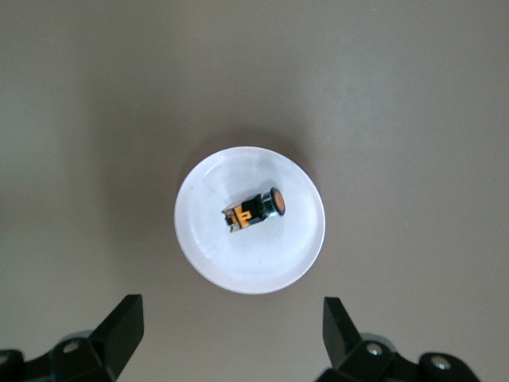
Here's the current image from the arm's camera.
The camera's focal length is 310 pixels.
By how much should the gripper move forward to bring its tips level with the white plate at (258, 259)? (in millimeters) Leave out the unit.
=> 229
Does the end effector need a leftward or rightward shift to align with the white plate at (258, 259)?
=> right
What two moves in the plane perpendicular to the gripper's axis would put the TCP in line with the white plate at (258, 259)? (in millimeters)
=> right by 16 / down by 53
